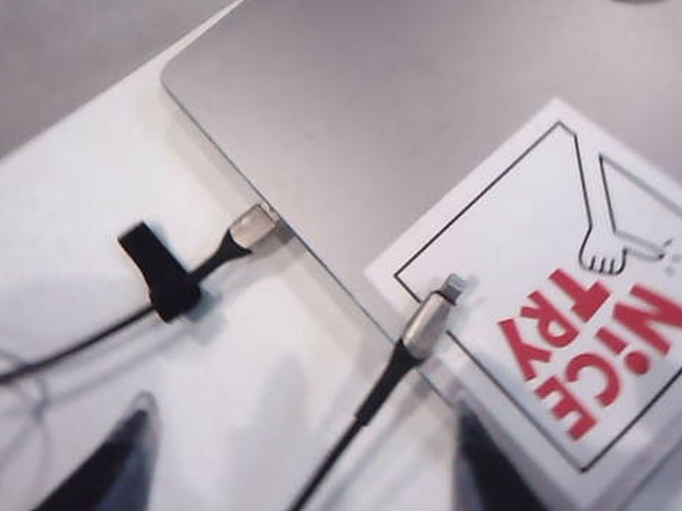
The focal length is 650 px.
fingertip move to the laptop at (540, 53): Right: 2.8 inches, then up: 0.0 inches, then forward: 6.4 inches
